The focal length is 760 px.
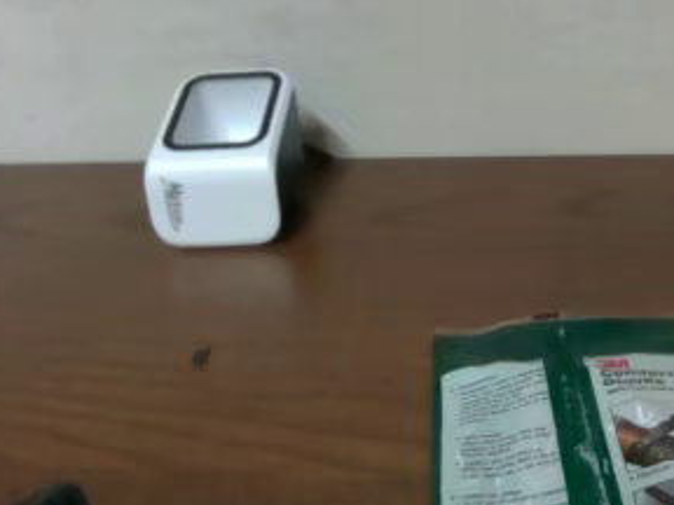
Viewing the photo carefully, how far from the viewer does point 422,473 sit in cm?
32.5

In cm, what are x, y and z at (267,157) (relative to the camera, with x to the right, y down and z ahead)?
(-4.2, -6.1, 50.3)

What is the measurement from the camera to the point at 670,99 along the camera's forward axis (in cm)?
54.7

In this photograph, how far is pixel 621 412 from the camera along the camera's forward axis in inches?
11.96

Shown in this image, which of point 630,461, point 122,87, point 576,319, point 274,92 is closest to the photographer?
point 630,461

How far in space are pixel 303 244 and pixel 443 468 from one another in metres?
0.235

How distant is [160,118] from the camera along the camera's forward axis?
68.0cm

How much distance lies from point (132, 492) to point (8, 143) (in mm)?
484

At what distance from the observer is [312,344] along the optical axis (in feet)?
1.378

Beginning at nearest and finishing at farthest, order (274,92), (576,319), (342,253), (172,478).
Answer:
(172,478) → (576,319) → (342,253) → (274,92)

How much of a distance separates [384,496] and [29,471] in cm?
16.7

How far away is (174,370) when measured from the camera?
0.421 metres

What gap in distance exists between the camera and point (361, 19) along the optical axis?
585 mm

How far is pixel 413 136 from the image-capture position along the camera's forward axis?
0.623 metres

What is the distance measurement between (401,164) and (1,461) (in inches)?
14.14

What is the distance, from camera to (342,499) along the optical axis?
0.320 meters

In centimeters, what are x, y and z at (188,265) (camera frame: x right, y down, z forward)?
(-9.5, 0.9, 52.2)

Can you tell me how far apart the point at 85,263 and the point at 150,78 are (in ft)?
0.632

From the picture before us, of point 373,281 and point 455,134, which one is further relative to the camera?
point 455,134

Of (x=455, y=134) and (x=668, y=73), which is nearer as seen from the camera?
(x=668, y=73)

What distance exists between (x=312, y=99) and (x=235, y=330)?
254 millimetres

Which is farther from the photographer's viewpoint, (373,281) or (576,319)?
(373,281)

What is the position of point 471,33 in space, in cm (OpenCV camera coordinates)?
(10.2, -16.5, 56.6)
